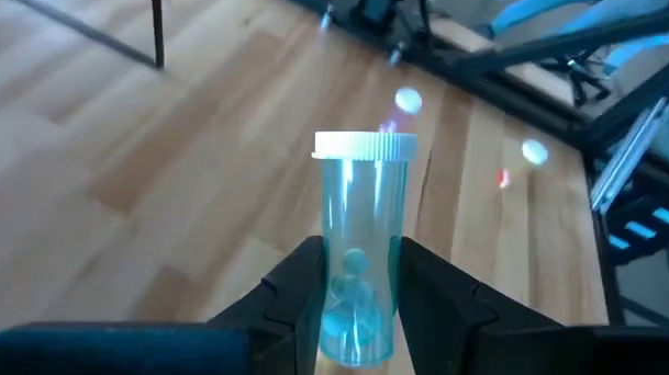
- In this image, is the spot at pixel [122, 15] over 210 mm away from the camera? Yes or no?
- yes
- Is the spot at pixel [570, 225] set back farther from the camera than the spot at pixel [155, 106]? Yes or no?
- yes
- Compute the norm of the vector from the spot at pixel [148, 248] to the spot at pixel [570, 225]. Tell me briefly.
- They're about 450 mm apart.
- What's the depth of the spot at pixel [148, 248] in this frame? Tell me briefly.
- Maybe 258 mm.
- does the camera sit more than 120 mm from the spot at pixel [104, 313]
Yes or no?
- yes
